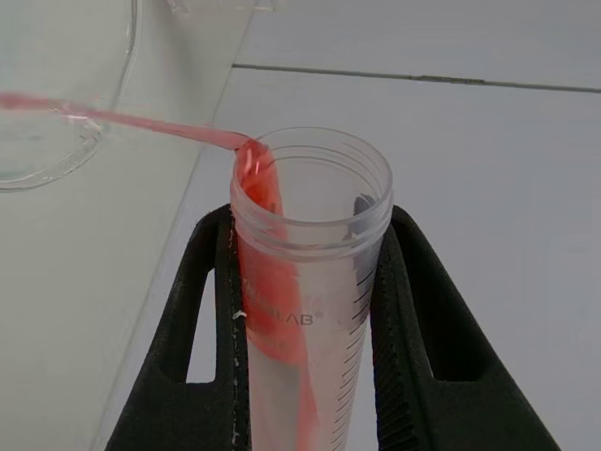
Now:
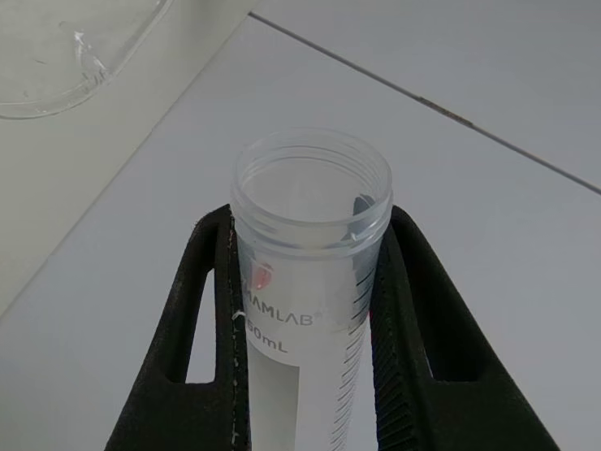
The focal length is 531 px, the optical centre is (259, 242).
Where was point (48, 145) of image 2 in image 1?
[87, 241]
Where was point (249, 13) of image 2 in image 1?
[233, 64]
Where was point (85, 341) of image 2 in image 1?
hidden
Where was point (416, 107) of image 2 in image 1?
[420, 86]
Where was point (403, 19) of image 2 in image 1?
[377, 13]
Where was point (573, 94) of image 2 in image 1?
[573, 15]
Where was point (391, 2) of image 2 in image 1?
[359, 3]
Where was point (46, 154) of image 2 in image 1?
[88, 250]
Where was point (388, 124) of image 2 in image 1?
[399, 112]
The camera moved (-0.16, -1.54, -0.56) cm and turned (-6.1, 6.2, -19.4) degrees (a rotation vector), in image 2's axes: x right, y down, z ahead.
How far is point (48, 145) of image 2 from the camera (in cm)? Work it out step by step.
Match in image 1: (87, 241)
Lens distortion: small
Without the rotation = (87, 241) rotated by (6.1, -6.2, 19.4) degrees = (40, 114)
Disparity in y = 114 - 145 = -31 px
Pixels from centre = 114 - 242 = -128 px
Depth = (focal length * move down - pixels from centre * move ahead) / disparity = (531 * (-1.54) - (-128) * (-0.56)) / (-31) = (-817.74 - 71.68) / (-31) = -889.42 / (-31) = 28.7 cm
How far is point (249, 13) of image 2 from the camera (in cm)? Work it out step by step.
Match in image 1: (233, 64)
Lens distortion: small
Without the rotation = (233, 64) rotated by (6.1, -6.2, 19.4) degrees = (247, -10)
Disparity in y = -10 - 13 = -23 px
Pixels from centre = -10 - 242 = -252 px
Depth = (focal length * move down - pixels from centre * move ahead) / disparity = (531 * (-1.54) - (-252) * (-0.56)) / (-23) = (-817.74 - 141.12) / (-23) = -958.86 / (-23) = 41.7 cm
